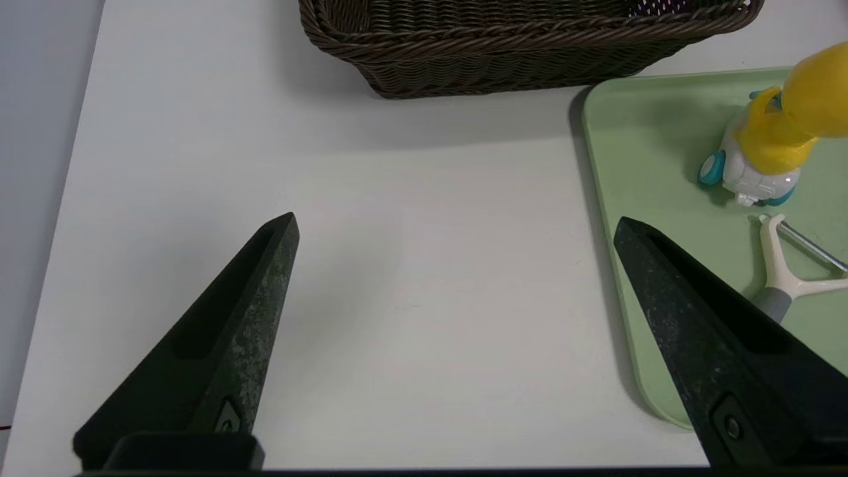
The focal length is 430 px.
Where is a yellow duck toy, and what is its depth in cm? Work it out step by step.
Pixel: (790, 116)
Endpoints: (754, 92), (812, 148)
Size in pixels = √((812 − 754)² + (148 − 92)²) = 81 px
Actual size ≈ 5.2 cm
Depth = focal length × actual size ÷ size in pixels = 430 × 5.2 ÷ 81 = 27.6 cm
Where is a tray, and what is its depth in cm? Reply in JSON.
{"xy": [654, 118], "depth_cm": 35.1}
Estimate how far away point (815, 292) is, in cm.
29.3
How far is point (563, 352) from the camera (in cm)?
29.5
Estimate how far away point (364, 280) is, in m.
0.316
